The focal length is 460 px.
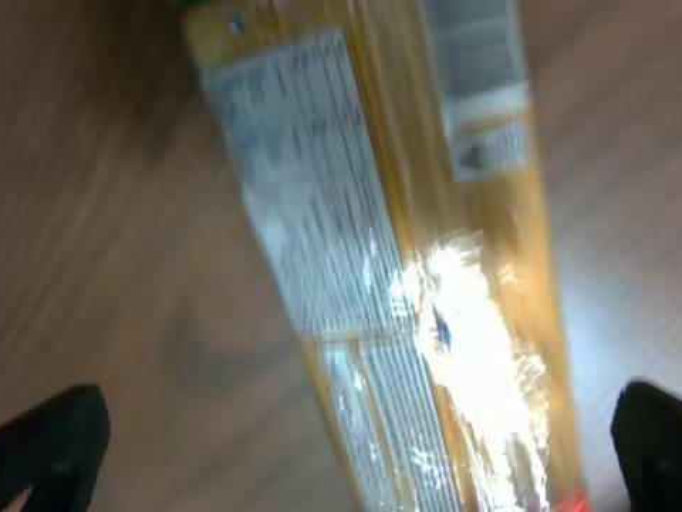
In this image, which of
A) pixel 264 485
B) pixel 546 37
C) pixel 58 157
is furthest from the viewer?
pixel 264 485

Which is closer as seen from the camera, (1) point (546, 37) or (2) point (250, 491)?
(1) point (546, 37)

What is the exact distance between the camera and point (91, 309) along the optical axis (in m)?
0.175

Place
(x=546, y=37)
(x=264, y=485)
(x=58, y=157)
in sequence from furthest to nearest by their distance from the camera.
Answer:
1. (x=264, y=485)
2. (x=58, y=157)
3. (x=546, y=37)

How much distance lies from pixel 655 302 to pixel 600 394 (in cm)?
4.2

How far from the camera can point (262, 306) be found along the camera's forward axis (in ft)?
0.559

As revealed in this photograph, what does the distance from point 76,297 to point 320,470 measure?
118 mm

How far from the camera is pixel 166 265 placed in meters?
0.167

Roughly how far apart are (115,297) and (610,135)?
0.180 m

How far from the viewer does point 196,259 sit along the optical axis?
0.166 m

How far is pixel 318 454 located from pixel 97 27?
17.2 cm

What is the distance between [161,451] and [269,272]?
0.096 metres

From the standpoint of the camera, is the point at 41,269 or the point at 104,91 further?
the point at 41,269

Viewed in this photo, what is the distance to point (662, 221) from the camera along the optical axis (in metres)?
0.150

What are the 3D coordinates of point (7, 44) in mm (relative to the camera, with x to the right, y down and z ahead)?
(-102, -65, 145)

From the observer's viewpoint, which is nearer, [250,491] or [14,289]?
[14,289]

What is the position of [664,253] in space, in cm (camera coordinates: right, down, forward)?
(11.3, -0.1, 15.4)

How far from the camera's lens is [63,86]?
0.487 ft

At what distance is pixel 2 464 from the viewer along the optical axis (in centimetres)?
6.9

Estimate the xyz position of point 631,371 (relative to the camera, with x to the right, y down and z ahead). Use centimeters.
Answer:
(11.2, 4.5, 17.1)

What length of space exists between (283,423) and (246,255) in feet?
0.237

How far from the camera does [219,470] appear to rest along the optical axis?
0.649ft

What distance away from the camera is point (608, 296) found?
16.1 centimetres
